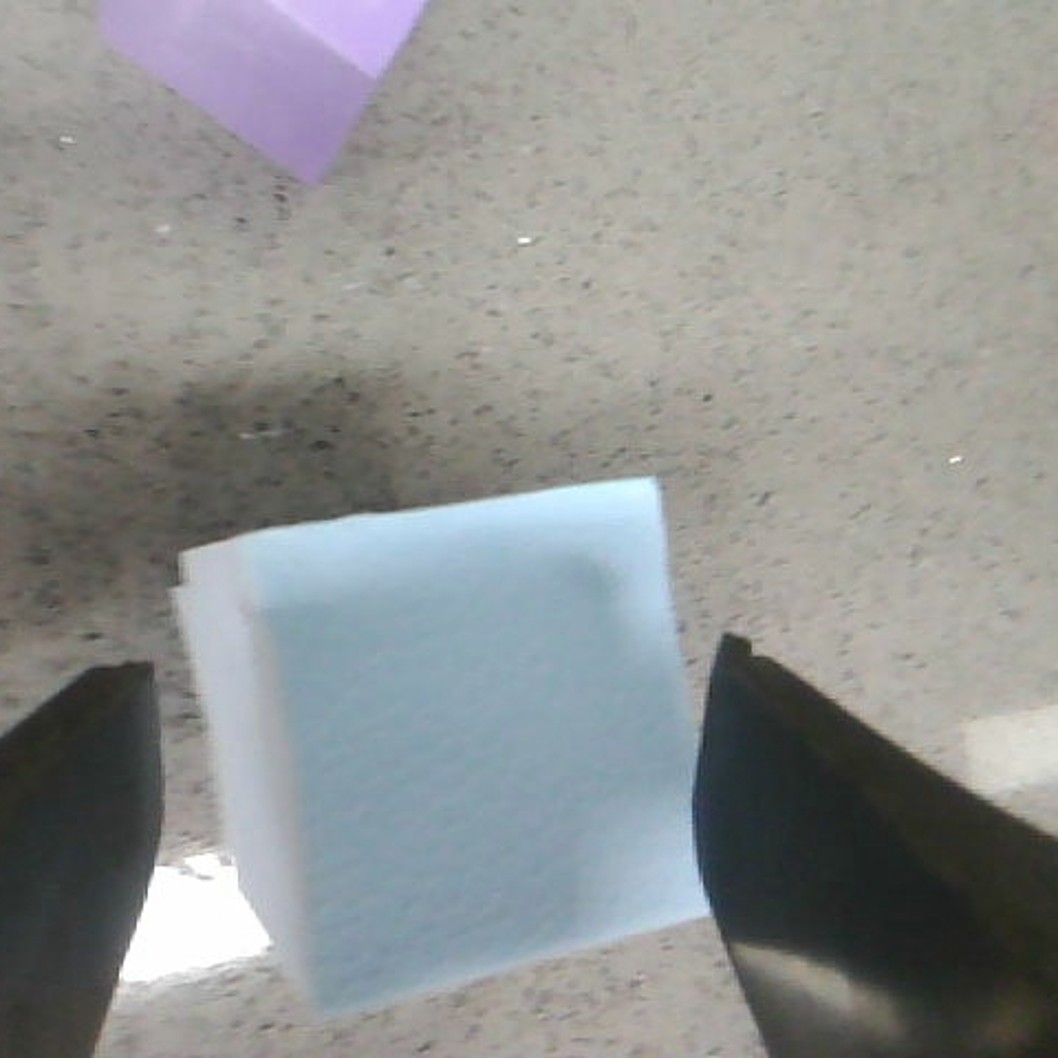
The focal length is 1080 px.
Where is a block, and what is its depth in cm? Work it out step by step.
Location: (441, 688)
Endpoints: (413, 512), (482, 974)
Apparent span = √((482 − 413)² + (974 − 512)²) = 467 px
Real span ≈ 5.8 cm
Distance = focal length × real span / apparent span = 1080 × 5.8 / 467 = 13.4 cm
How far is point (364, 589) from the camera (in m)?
0.136
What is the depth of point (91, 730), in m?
0.099
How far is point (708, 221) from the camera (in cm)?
30.5
